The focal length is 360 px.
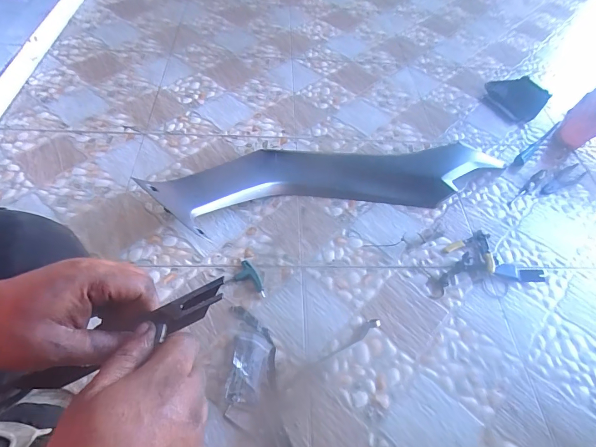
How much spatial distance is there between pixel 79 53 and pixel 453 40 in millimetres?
1289

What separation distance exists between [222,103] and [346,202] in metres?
0.473

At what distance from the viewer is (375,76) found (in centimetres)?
118.5

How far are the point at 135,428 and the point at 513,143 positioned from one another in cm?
113.9

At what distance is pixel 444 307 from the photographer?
2.345 ft

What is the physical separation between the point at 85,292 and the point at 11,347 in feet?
0.168

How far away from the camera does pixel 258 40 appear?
119.9cm

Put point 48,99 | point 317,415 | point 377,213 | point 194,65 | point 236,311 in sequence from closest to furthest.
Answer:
point 317,415 → point 236,311 → point 377,213 → point 48,99 → point 194,65

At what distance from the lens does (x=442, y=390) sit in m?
0.618

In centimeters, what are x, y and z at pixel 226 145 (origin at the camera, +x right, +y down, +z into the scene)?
(-18.6, -20.3, 93.6)

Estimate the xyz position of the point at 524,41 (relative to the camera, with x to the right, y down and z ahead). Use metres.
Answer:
(0.878, -0.707, 1.384)

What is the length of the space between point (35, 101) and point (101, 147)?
0.275 meters

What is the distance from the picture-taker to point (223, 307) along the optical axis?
2.243 ft

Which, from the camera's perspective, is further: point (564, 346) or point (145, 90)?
point (145, 90)

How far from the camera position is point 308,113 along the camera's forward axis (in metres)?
1.028

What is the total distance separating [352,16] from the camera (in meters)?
1.440

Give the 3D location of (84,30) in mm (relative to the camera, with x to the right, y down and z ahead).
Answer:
(-681, -617, 1142)

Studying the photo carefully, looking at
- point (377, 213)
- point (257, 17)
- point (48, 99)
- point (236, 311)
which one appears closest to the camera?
point (236, 311)

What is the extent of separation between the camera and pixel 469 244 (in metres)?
0.802

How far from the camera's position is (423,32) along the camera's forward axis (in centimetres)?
136.2

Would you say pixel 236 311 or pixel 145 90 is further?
pixel 145 90

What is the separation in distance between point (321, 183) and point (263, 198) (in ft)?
0.467

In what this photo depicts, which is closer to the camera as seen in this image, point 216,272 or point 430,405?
point 430,405
